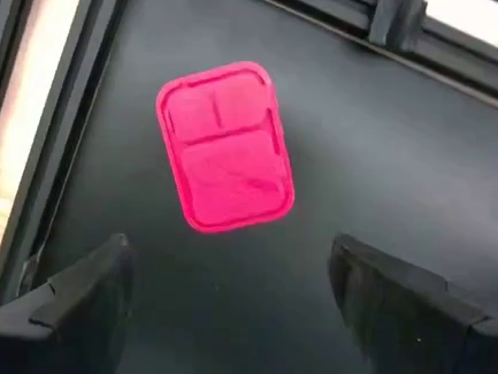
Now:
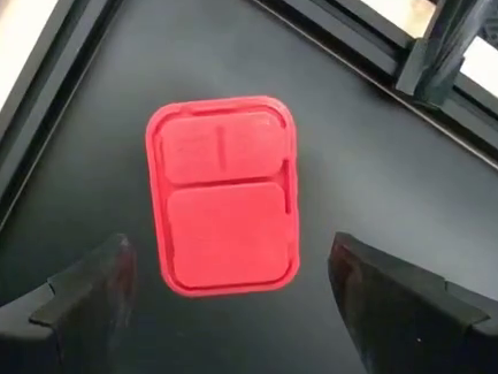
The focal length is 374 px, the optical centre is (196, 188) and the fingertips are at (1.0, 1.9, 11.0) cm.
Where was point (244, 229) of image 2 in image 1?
[244, 171]
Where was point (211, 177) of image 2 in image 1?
[210, 132]
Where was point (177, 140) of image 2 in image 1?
[180, 108]
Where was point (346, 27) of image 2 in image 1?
out of view
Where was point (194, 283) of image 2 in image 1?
[211, 221]
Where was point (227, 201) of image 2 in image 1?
[227, 151]
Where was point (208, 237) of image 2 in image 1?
[217, 182]
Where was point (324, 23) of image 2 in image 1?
out of view
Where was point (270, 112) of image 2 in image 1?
[251, 74]
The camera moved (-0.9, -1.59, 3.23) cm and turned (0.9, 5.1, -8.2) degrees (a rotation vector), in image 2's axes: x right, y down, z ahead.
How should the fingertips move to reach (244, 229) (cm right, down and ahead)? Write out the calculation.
Match in image 1: (244, 171)
Lens distortion: small
With the camera's turn undone = (244, 171) rotated by (-0.9, -5.1, 8.2) degrees = (212, 182)
Disparity in y = 182 - 229 = -47 px
Pixels from centre = 182 - 188 = -6 px
Depth = (focal length * move down - pixels from centre * move ahead) / disparity = (374 * (-1.59) - (-6) * 3.23) / (-47) = (-594.66 - (-19.38)) / (-47) = -575.28 / (-47) = 12.2 cm
Right of the camera = (x - centre x) * depth / focal length = (244 - 196) * 12.2 / 374 = 1.6 cm
Down from the camera = (y - centre y) * depth / focal length = (229 - 188) * 12.2 / 374 = 1.3 cm
From the fingertips = (right, down, depth) - fingertips = (1.6, 1.3, 12.2) - (1.0, 1.9, 11.0) = (0.6, -0.6, 1.2) cm
Between the fingers? maybe
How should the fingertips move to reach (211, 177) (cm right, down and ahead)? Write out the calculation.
Match in image 1: (210, 132)
Lens distortion: small
With the camera's turn undone = (210, 132) rotated by (-0.9, -5.1, 8.2) degrees = (184, 138)
Disparity in y = 138 - 177 = -39 px
Pixels from centre = 138 - 188 = -50 px
Depth = (focal length * move down - pixels from centre * move ahead) / disparity = (374 * (-1.59) - (-50) * 3.23) / (-39) = (-594.66 - (-161.5)) / (-39) = -433.16 / (-39) = 11.1 cm
Right of the camera = (x - centre x) * depth / focal length = (211 - 196) * 11.1 / 374 = 0.4 cm
Down from the camera = (y - centre y) * depth / focal length = (177 - 188) * 11.1 / 374 = -0.3 cm
From the fingertips = (right, down, depth) - fingertips = (0.4, -0.3, 11.1) - (1.0, 1.9, 11.0) = (-0.6, -2.2, 0.1) cm
Between the fingers? no
